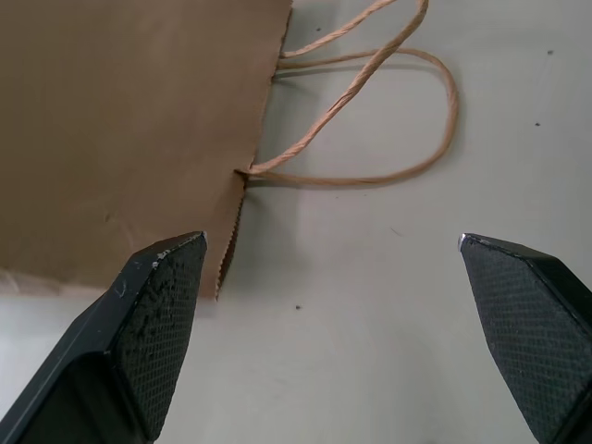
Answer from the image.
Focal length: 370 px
Depth check: which is nearer the camera, the spot at pixel [351, 154] or the spot at pixel [488, 280]?
the spot at pixel [488, 280]
Depth check: which is nearer the camera, the spot at pixel [241, 79] or the spot at pixel [358, 254]?
the spot at pixel [358, 254]
Depth check: which is nearer the camera, the spot at pixel [144, 342] or the spot at pixel [265, 393]?
the spot at pixel [144, 342]
Looking at this photo, what's the depth of the spot at pixel [271, 56]? No need to be exact.
about 206 millimetres
